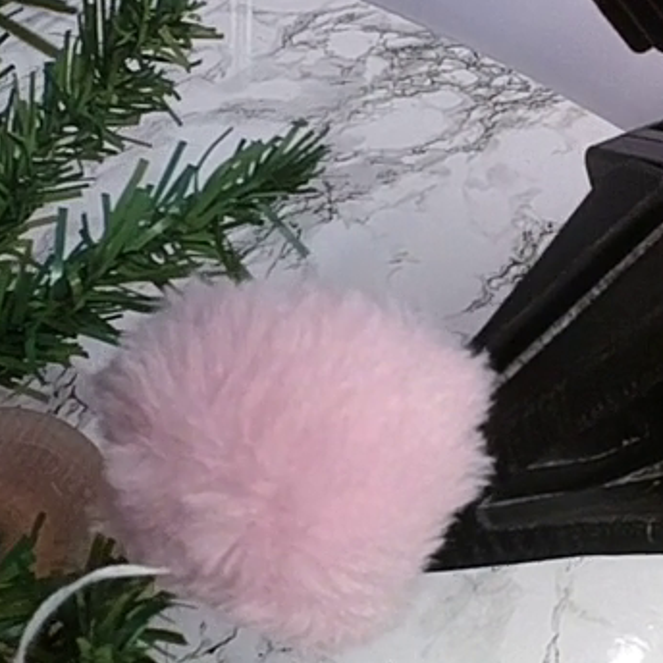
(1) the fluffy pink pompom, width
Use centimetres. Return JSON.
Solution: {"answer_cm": 4.8}
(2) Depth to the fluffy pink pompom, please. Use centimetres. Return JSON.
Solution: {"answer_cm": 7.4}
